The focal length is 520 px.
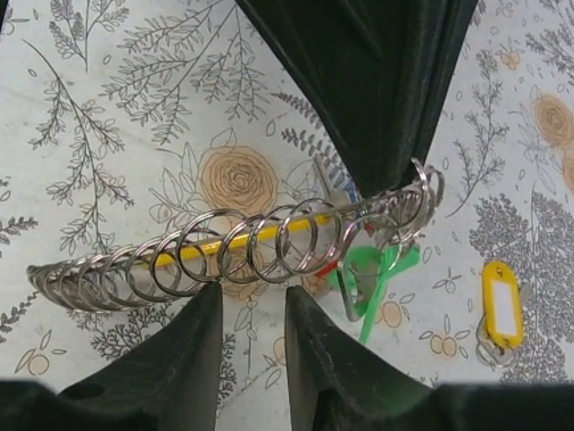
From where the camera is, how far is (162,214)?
224mm

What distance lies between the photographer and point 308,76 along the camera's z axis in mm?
141

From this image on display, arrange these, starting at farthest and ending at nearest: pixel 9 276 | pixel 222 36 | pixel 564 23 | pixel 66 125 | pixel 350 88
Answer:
pixel 564 23 > pixel 222 36 > pixel 66 125 > pixel 9 276 > pixel 350 88

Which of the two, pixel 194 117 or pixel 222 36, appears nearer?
pixel 194 117

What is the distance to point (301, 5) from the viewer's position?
0.137 meters

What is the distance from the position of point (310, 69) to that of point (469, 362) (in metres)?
0.192

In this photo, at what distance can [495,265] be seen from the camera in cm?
29.3

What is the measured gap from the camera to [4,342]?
7.21 inches

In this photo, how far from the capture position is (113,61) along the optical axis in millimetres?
237

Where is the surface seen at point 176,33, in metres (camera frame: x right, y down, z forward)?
(-0.055, -0.090, 0.256)

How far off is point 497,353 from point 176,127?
20.1cm

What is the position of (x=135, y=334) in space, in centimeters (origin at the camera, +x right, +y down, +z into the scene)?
(-6.1, 4.8, 20.3)

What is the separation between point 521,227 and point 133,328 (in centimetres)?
23.1

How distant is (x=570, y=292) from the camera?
1.028 feet

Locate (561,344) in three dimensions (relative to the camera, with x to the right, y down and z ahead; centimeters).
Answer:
(15.4, 7.3, 29.8)

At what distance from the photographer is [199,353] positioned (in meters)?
0.094

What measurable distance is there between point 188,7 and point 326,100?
15.7cm

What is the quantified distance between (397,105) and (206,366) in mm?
75

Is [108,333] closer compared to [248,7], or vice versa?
[248,7]

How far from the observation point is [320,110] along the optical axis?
0.468 feet

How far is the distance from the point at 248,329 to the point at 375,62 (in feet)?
0.443

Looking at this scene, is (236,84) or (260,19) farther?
(236,84)

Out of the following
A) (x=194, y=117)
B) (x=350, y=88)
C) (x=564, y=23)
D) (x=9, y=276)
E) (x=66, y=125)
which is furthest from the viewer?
(x=564, y=23)
